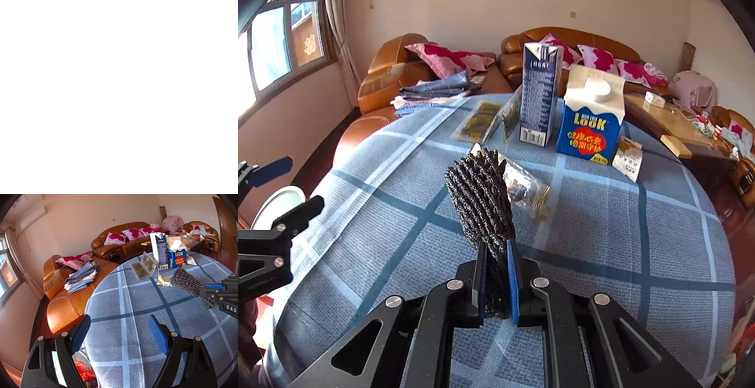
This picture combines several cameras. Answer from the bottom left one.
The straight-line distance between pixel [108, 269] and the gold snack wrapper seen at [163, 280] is 782mm.
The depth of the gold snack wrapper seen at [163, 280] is 231mm.
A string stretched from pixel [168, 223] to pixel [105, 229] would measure 2370mm.
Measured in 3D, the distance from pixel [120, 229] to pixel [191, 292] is 2585mm.
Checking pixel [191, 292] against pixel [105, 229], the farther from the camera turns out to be pixel [105, 229].
